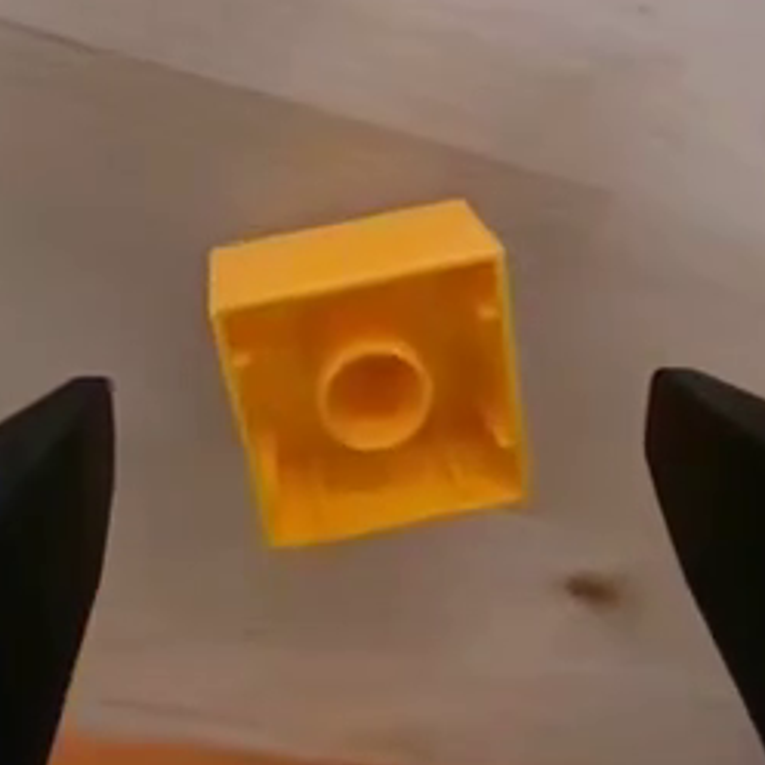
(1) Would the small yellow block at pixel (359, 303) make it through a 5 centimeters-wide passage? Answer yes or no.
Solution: Yes.
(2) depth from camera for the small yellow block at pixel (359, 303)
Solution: Around 0.112 meters.
